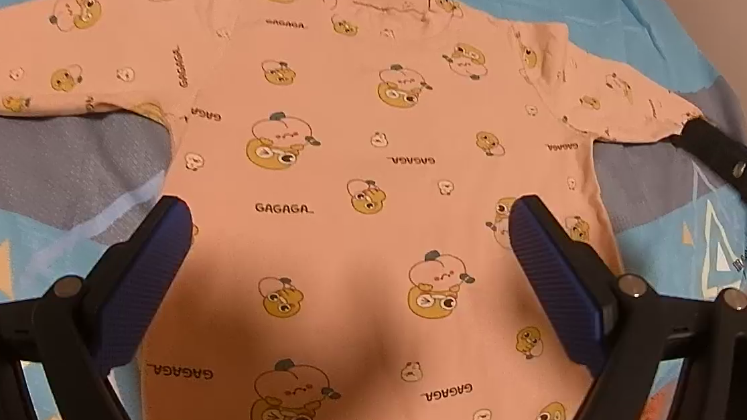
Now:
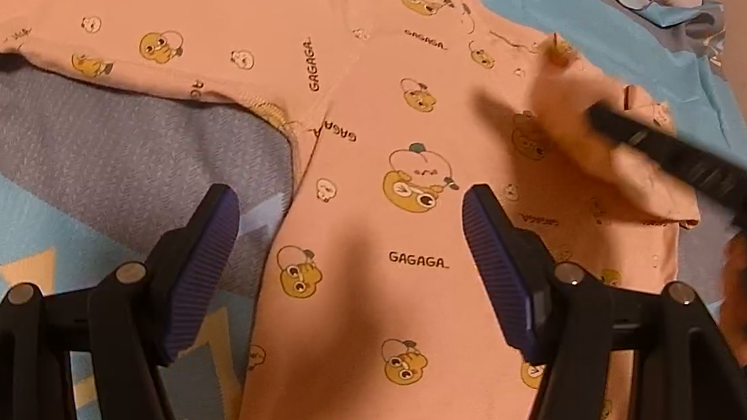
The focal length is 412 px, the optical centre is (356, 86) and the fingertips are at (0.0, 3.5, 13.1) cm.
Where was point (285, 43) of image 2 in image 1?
[159, 54]
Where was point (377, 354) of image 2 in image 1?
[255, 292]
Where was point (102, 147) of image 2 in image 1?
[32, 161]
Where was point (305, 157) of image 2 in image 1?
[177, 139]
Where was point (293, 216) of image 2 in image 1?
[168, 185]
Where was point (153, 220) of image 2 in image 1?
[71, 206]
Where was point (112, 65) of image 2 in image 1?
[30, 99]
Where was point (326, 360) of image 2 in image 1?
[210, 301]
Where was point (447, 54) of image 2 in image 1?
[308, 32]
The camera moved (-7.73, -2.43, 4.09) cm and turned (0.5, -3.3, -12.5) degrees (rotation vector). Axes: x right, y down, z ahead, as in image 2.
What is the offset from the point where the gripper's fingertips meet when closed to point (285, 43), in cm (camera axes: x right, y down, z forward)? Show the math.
In image 1: (159, 54)
Lens distortion: too large to triangulate
Depth ≈ 24.3 cm
Right of the camera = (x − centre x) × depth / focal length = (285 − 356) × 24.3 / 412 = -4.2 cm
Down from the camera = (y − centre y) × depth / focal length = (43 − 86) × 24.3 / 412 = -2.5 cm
From the fingertips = (right, down, depth) − fingertips = (-4.2, -2.5, 24.3) − (0.0, 3.5, 13.1) = (-4.2, -6.0, 11.2) cm
Between the fingers? no
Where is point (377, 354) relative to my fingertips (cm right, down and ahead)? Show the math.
In image 1: (255, 292)
Lens distortion: too large to triangulate
Depth ≈ 16.2 cm
Right of the camera ≈ 1.0 cm
Down from the camera ≈ 12.5 cm
From the fingertips = (right, down, depth) − fingertips = (1.0, 12.5, 16.2) − (0.0, 3.5, 13.1) = (1.0, 9.0, 3.1) cm
Between the fingers? no
